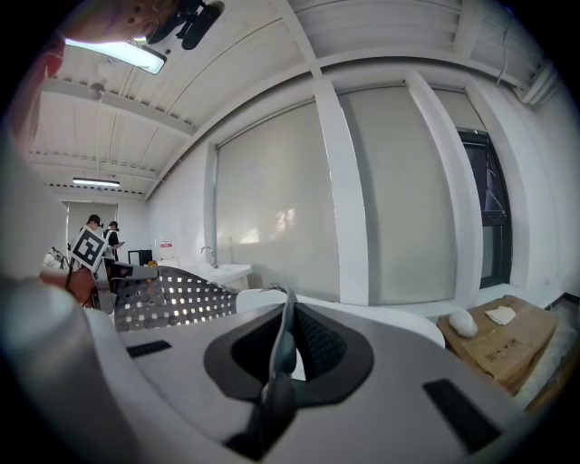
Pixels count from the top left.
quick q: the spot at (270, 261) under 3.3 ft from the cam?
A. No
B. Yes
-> A
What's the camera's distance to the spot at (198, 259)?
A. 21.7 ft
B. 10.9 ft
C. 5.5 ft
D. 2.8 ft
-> C
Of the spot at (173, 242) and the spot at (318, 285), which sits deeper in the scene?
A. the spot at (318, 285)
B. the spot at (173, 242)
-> B
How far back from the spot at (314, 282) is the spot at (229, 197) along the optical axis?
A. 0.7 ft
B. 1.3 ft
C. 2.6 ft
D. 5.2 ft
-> B
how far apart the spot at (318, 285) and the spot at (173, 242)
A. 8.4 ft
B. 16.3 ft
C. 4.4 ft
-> A
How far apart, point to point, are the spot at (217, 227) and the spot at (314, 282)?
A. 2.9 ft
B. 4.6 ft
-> B
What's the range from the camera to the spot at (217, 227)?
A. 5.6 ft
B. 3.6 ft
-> A
